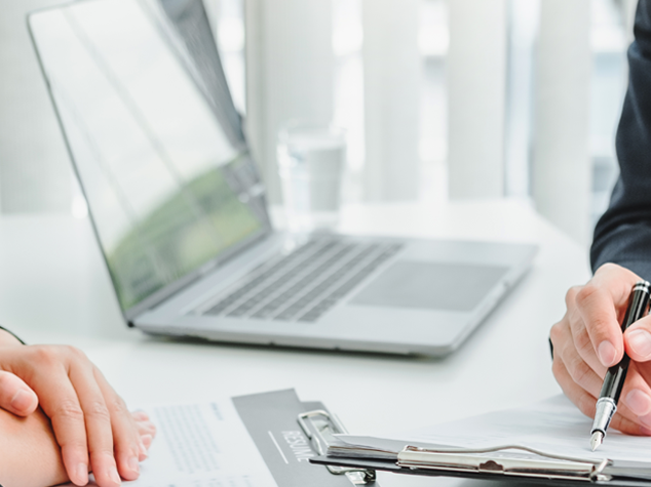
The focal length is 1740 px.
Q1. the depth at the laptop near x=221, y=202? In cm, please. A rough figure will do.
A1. Its depth is about 149 centimeters.

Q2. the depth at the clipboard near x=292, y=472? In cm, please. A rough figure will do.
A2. Its depth is about 99 centimeters.

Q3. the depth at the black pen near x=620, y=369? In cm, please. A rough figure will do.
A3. Its depth is about 99 centimeters.

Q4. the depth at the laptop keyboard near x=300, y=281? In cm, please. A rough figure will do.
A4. Its depth is about 140 centimeters.

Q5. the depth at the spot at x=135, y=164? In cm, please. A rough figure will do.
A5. Its depth is about 134 centimeters.

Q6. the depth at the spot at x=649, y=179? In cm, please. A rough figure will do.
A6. Its depth is about 131 centimeters.

